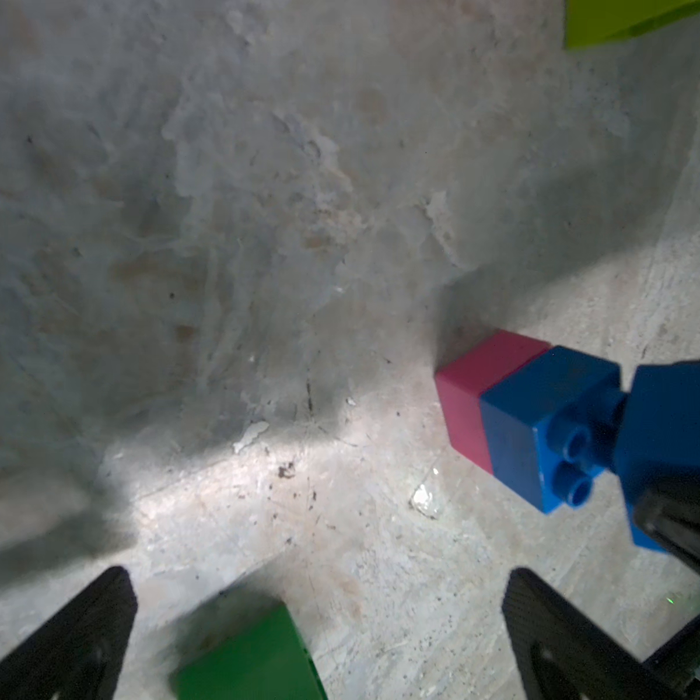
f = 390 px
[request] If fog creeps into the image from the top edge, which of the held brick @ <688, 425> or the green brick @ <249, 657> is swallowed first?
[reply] The held brick.
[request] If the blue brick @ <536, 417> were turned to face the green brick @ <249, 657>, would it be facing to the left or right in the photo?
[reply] Left.
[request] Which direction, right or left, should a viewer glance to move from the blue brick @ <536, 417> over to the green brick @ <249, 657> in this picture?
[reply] Left.
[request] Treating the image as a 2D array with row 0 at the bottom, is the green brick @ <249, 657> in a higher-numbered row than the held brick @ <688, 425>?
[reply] No.
